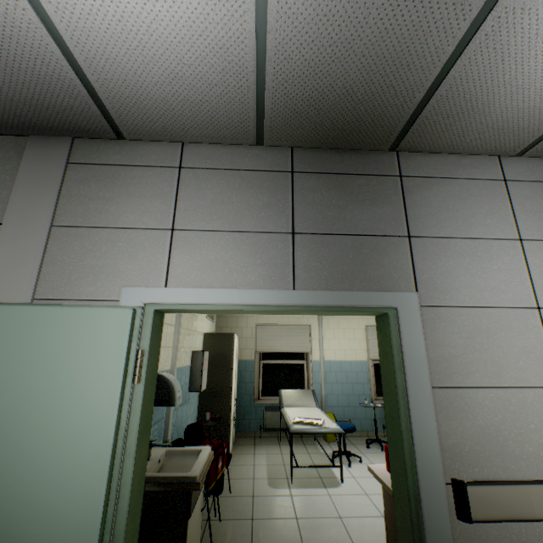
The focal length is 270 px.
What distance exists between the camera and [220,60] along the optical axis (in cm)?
143

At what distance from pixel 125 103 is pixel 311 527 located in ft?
13.8

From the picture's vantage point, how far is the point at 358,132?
6.23 feet

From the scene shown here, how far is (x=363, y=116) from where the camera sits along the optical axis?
1.77 m

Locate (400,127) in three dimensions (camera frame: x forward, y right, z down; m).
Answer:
(1.85, 0.88, -0.98)

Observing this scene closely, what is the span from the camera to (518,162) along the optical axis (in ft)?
6.98

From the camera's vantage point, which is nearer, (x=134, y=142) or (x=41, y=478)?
(x=41, y=478)

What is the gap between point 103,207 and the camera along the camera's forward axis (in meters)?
1.85

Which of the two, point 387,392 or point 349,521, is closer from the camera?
point 387,392

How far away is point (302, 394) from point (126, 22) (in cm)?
610

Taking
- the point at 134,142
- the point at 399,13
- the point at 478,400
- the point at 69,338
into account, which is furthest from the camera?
the point at 134,142

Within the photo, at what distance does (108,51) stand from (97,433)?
1954 mm

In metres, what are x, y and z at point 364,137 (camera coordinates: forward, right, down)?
(1.94, 0.66, -0.96)

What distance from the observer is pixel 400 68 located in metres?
1.46

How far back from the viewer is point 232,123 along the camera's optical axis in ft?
6.00

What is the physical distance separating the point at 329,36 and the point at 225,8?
502mm

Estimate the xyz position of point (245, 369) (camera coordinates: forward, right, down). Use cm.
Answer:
(631, -60, 228)

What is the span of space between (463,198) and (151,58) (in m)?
2.21

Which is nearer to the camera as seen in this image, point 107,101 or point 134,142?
point 107,101

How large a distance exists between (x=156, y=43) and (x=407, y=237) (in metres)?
1.85

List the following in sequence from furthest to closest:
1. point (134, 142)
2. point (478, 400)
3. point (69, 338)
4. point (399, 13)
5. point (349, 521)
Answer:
point (349, 521), point (134, 142), point (478, 400), point (69, 338), point (399, 13)

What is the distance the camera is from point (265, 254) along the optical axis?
1810mm

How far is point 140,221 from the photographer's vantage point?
1.83 metres
